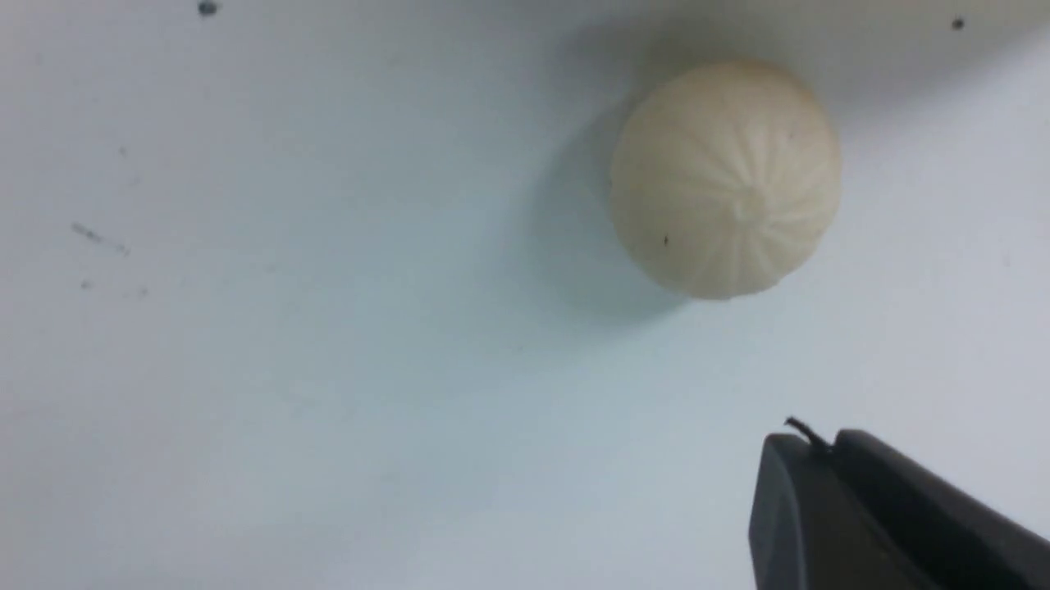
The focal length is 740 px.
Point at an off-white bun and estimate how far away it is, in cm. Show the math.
Position in the image: (727, 161)
Endpoints: (725, 63), (725, 297)
Size in pixels = 297 - 63 = 234 px
Physical size: about 5.1 cm
Depth = focal length * physical size / size in pixels = 740 * 5.1 / 234 = 16.1 cm
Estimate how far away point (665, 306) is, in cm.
19.7
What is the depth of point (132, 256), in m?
0.187
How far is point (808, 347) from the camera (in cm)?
20.2
